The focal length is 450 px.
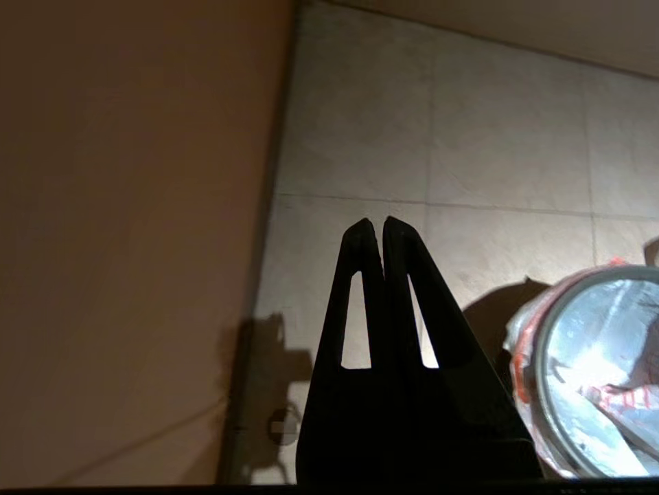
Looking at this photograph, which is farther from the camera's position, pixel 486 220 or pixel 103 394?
pixel 486 220

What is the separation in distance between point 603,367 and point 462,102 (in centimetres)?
58.3

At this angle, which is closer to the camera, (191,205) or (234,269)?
(191,205)

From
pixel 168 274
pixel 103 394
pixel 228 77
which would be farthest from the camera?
pixel 228 77

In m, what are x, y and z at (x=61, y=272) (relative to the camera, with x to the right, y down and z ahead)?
(-0.193, 0.018, 0.320)

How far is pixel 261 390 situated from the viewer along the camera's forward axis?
0.77 metres

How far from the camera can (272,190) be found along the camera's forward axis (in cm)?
88.0

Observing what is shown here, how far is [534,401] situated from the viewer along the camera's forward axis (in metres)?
0.48

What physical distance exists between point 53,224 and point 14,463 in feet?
0.52

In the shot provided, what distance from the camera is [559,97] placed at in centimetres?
91.0

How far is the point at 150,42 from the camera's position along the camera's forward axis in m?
0.42

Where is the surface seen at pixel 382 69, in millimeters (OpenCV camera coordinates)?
(113, -386, 968)

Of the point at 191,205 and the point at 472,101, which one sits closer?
the point at 191,205

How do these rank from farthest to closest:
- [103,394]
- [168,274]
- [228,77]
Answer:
[228,77]
[168,274]
[103,394]

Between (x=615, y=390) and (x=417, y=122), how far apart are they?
601 millimetres

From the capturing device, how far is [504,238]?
2.684ft

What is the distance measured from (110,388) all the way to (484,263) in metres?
0.64

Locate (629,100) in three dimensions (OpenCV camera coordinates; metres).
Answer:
(0.609, -0.298, 0.887)

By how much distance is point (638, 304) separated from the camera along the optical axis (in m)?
0.53

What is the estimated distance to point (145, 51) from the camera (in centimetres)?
41.3

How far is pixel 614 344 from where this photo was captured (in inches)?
22.55

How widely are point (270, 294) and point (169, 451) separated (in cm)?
34.7

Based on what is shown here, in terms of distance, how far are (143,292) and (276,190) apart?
1.591 ft
